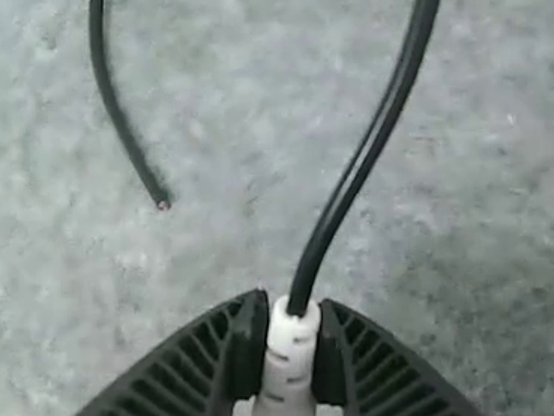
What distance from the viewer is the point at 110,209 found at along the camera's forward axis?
8.15 inches

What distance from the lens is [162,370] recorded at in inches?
4.18

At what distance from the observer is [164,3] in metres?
0.229

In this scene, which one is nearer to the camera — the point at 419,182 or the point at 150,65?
the point at 419,182

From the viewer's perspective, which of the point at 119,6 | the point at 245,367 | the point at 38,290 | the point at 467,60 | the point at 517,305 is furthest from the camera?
the point at 119,6

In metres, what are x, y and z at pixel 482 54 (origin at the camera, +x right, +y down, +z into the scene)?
(0.055, -0.041, 0.178)

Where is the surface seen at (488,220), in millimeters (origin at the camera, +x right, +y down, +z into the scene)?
(52, 3, 162)

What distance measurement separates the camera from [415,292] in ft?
0.536

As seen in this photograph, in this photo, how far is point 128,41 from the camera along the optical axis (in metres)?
0.228

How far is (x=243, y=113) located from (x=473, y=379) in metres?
0.100

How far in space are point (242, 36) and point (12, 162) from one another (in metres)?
0.086

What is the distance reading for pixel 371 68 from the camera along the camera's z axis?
7.48 inches

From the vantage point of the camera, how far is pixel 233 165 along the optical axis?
196 mm

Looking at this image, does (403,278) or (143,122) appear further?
(143,122)

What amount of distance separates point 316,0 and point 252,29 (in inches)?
0.84

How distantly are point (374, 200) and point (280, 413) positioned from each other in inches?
2.79

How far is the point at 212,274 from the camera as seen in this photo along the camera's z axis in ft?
0.612

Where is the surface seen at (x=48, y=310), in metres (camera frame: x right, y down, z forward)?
(-0.066, 0.029, 0.202)

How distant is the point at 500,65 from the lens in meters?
0.175

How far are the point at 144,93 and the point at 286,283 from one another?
0.268 ft

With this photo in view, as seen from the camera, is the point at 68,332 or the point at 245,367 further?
the point at 68,332

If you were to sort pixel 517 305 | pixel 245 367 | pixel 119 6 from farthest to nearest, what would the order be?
1. pixel 119 6
2. pixel 517 305
3. pixel 245 367

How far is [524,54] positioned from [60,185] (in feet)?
0.469
